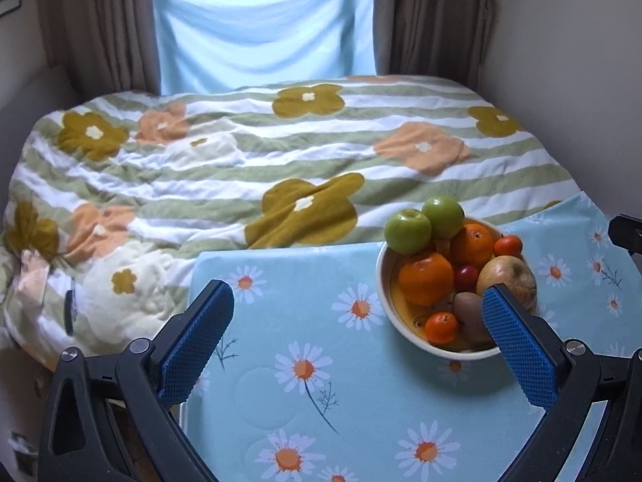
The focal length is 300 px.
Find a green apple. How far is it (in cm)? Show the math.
Location: (407, 231)
Endpoints: (391, 248), (424, 215)
Size in pixels = √((424 - 391)² + (248 - 215)²) = 47 px
Actual size ≈ 5.2 cm
Depth = focal length × actual size / size in pixels = 300 × 5.2 / 47 = 33.2 cm
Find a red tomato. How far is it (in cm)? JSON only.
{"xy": [506, 246], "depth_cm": 32.6}
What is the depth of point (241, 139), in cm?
86.5
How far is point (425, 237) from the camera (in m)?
0.32
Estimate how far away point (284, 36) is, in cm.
127.3
